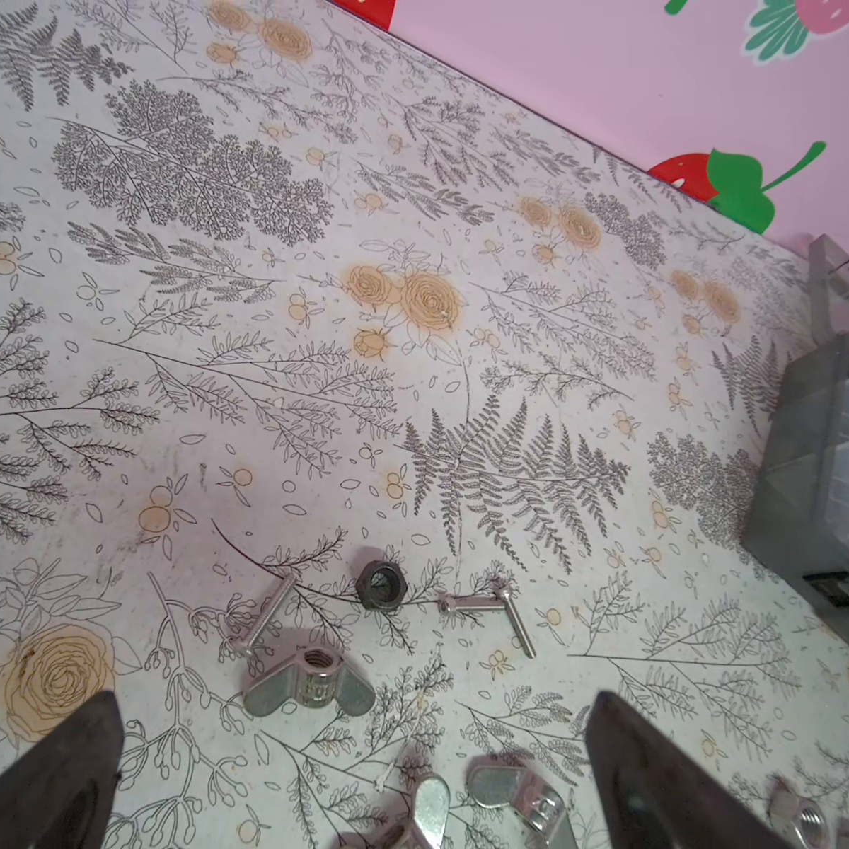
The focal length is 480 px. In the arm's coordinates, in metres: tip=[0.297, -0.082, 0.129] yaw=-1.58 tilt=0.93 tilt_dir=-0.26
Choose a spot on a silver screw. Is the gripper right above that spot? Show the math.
Silver screw: at (243, 644)
Where the gripper would land: (274, 689)
Gap right in the image ≈ -0.014 m
Gap up in the image ≈ 0.016 m
Image right, in the arm's axes = (cos(yaw), sin(yaw)) = (cos(-1.58), sin(-1.58)) = (-0.009, -1.000)
Image up, in the arm's axes = (-sin(yaw), cos(yaw)) = (1.000, -0.009)
Move = gap right × image right + gap up × image up = -0.014 × (-0.009, -1.000) + 0.016 × (1.000, -0.009) = (0.016, 0.014) m
Target = tip + move = (0.297, -0.082) + (0.016, 0.014) = (0.313, -0.068) m
Length of the move = √(0.016² + 0.014²) = 0.021 m
Lined up (within 0.02 m)? 0.021 ≥ 0.02, so no
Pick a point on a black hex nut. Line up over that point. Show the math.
Black hex nut: at (384, 585)
Where the gripper would land: (274, 689)
Gap right in the image ≈ 0.051 m
Gap up in the image ≈ 0.041 m
Image right, in the arm's axes = (cos(yaw), sin(yaw)) = (cos(-1.58), sin(-1.58)) = (-0.009, -1.000)
Image up, in the arm's axes = (-sin(yaw), cos(yaw)) = (1.000, -0.009)
Move = gap right × image right + gap up × image up = 0.051 × (-0.009, -1.000) + 0.041 × (1.000, -0.009) = (0.041, -0.051) m
Target = tip + move = (0.297, -0.082) + (0.041, -0.051) = (0.338, -0.133) m
Length of the move = √(0.041² + (-0.051)²) = 0.065 m
Already lined up (within 0.02 m)? 0.065 ≥ 0.02, so no
